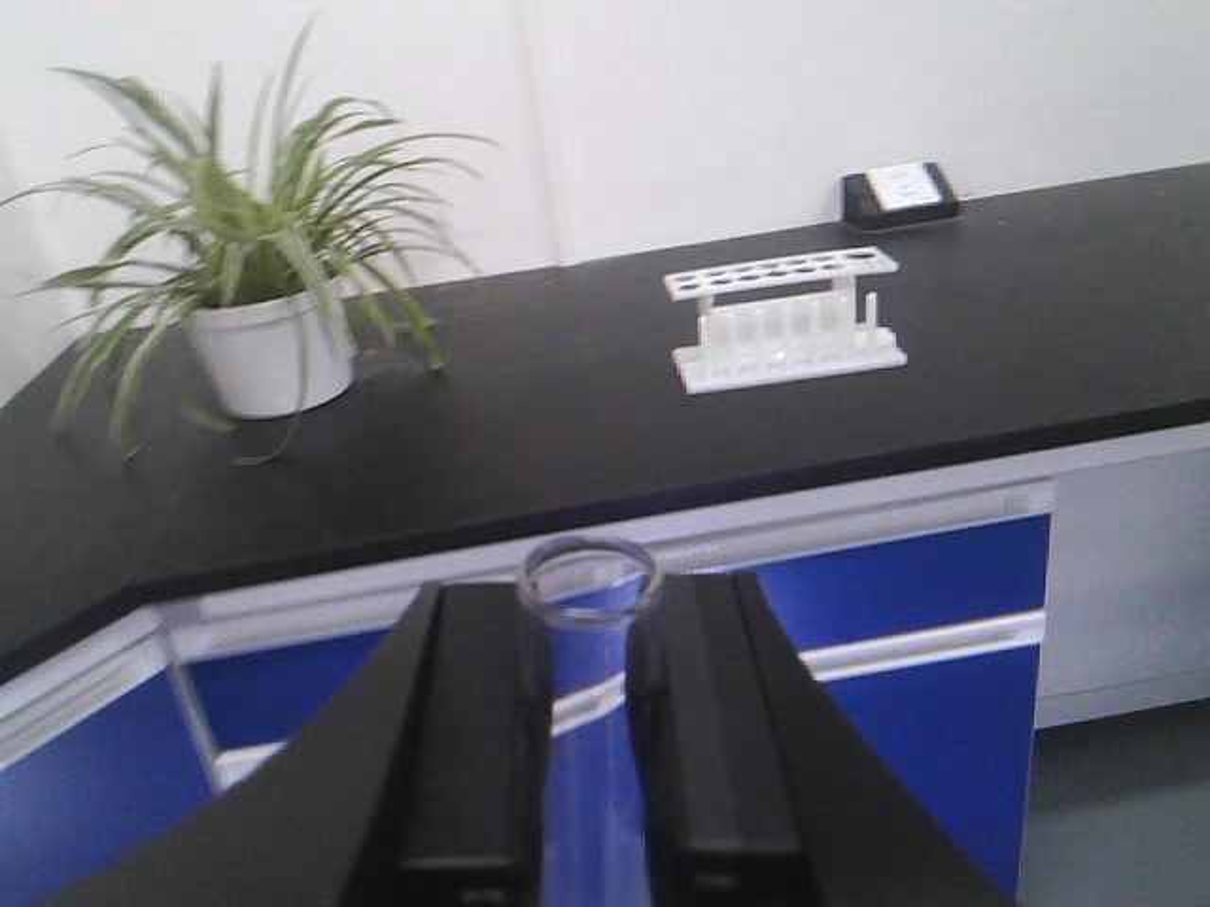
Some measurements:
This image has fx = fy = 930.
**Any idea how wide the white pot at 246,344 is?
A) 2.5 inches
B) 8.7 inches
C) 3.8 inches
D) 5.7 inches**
D

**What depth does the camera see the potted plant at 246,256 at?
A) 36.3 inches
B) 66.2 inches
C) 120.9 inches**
A

